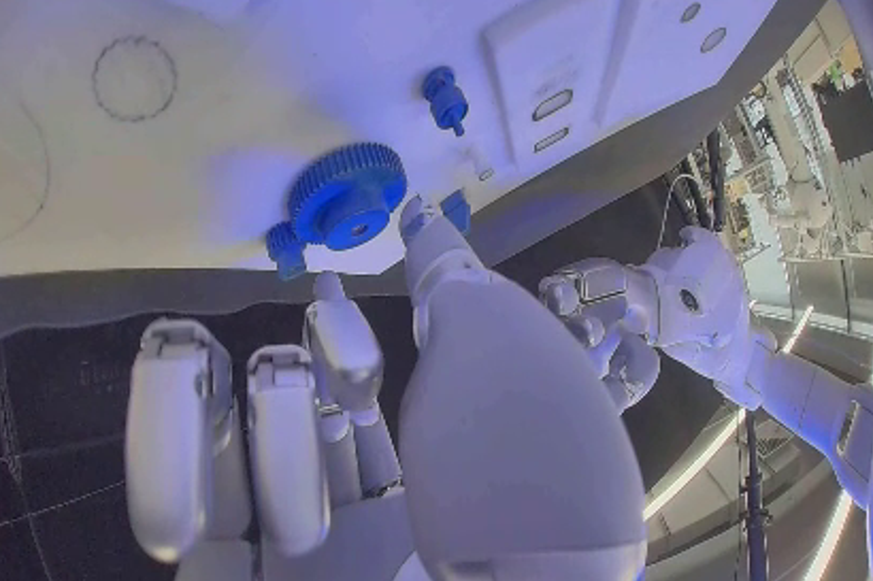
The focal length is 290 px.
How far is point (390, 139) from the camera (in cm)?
11.9
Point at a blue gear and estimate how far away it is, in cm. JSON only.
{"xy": [346, 196], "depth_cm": 12.1}
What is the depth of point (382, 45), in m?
0.07
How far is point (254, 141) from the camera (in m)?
0.08
